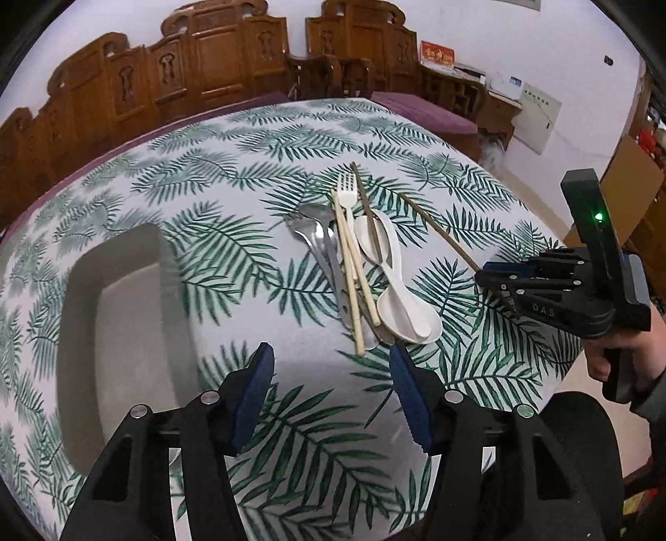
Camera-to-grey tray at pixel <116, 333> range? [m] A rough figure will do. around 0.18 m
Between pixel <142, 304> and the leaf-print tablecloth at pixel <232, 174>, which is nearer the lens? pixel <142, 304>
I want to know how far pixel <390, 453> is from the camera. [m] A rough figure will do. around 0.15 m
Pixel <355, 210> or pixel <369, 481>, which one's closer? pixel <369, 481>
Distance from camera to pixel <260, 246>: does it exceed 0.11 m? yes
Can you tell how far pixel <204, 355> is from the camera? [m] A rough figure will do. around 0.18 m
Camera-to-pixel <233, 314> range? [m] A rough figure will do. around 0.20 m
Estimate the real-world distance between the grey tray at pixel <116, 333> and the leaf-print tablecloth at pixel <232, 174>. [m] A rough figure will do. around 0.27 m
